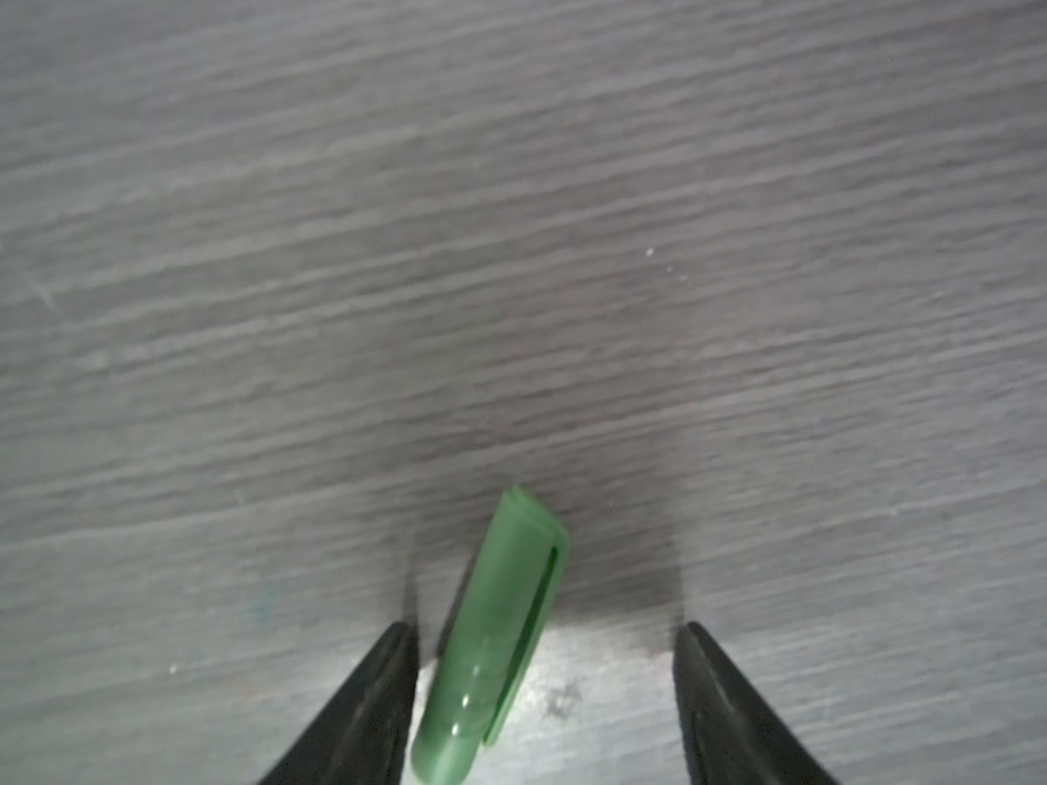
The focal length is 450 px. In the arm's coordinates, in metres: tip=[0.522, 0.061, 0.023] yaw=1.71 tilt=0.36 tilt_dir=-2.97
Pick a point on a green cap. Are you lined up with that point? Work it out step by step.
Green cap: pixel (491, 643)
Where the gripper would land: (543, 641)
Error right in the picture ≈ -0.011 m
Error up in the picture ≈ 0.004 m
Picture right, in the arm's axes = (cos(yaw), sin(yaw)) = (cos(1.71), sin(1.71)) = (-0.139, 0.990)
Picture up, in the arm's axes = (-sin(yaw), cos(yaw)) = (-0.990, -0.139)
Move = error right × picture right + error up × picture up = -0.011 × (-0.139, 0.990) + 0.004 × (-0.990, -0.139) = (-0.002, -0.011) m
Target = tip + move = (0.522, 0.061) + (-0.002, -0.011) = (0.520, 0.050) m
Distance to move = √((-0.002)² + (-0.011)²) = 0.011 m
Lined up (within 0.02 m)? 0.011 < 0.02, so yes
